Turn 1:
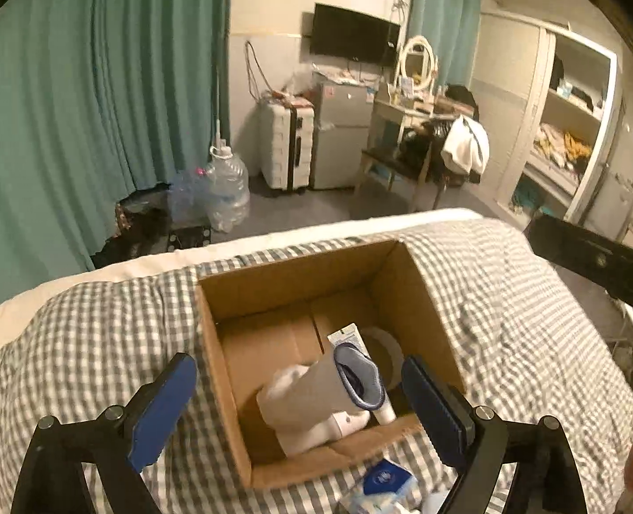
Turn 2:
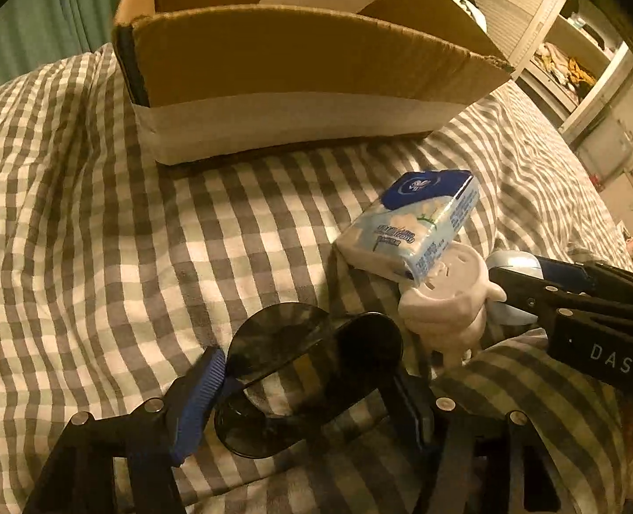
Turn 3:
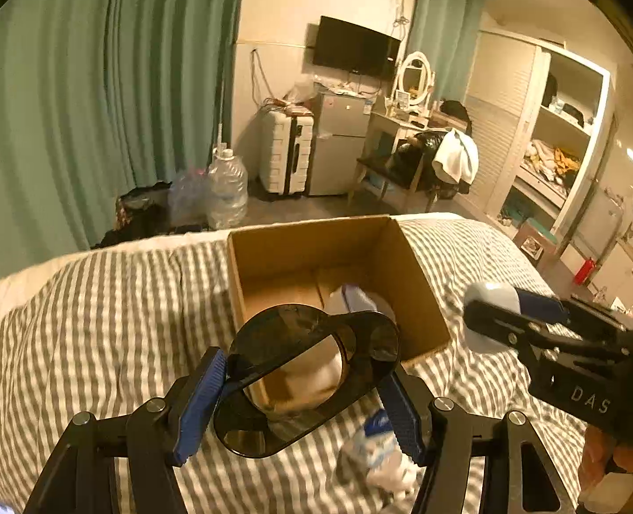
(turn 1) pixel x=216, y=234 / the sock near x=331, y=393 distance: 150.5 cm
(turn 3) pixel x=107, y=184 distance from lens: 132.6 cm
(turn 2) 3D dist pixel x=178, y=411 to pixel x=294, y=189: 12.4 cm
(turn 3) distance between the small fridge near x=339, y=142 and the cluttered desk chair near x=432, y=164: 79.3 cm
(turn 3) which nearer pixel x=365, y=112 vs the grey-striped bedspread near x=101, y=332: the grey-striped bedspread near x=101, y=332
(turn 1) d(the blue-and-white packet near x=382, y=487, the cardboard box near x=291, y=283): 24.1 cm
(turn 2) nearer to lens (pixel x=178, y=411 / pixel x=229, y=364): pixel x=178, y=411
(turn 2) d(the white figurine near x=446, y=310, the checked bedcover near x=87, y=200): 20.4 cm
